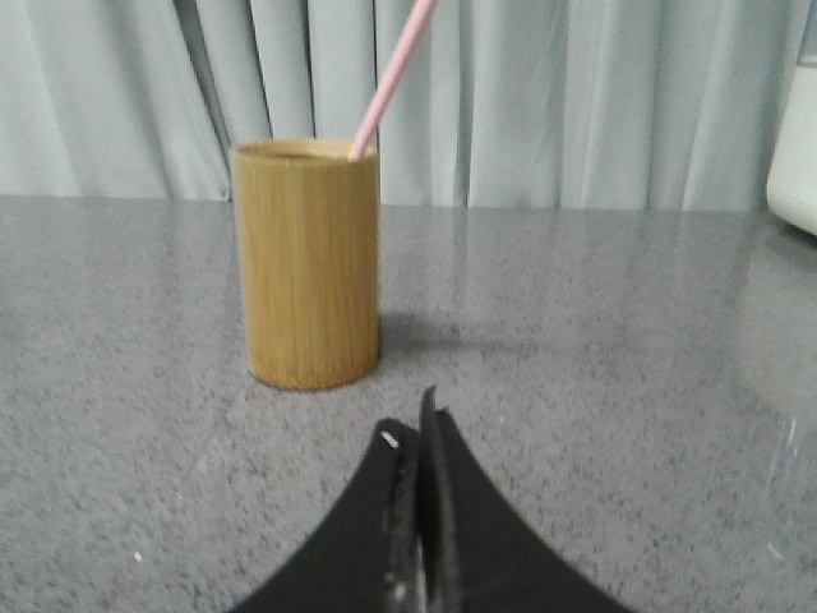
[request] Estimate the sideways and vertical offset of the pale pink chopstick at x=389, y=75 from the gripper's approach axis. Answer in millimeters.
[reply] To center the pale pink chopstick at x=389, y=75 on the tool axis, the gripper moves 12 millimeters to the left and 61 millimeters up.
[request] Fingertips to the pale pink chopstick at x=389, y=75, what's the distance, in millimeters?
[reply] The gap is 249 millimeters.
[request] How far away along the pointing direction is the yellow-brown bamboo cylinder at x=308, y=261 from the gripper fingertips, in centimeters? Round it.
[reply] 22 centimeters ahead.
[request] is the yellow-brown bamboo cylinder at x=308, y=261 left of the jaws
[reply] yep
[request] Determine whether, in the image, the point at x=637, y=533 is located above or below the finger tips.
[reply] In the image, the point at x=637, y=533 is below the finger tips.
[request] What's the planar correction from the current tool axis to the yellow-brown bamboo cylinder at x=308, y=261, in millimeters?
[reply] Shift 56 millimeters to the left and 31 millimeters down.
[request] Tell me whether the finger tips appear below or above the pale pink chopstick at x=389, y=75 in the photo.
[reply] The finger tips appear below the pale pink chopstick at x=389, y=75 in the photo.
